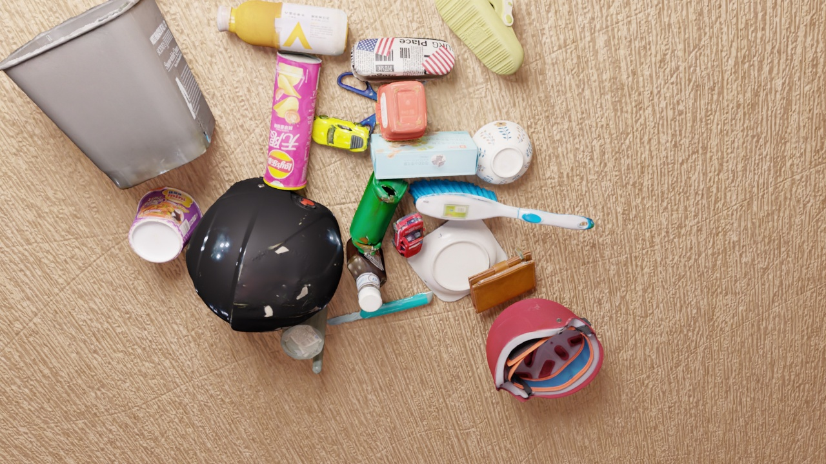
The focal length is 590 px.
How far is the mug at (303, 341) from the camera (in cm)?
112.0
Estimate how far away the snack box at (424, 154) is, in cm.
99.1
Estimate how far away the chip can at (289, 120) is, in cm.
94.9
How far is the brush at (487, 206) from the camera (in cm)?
104.0
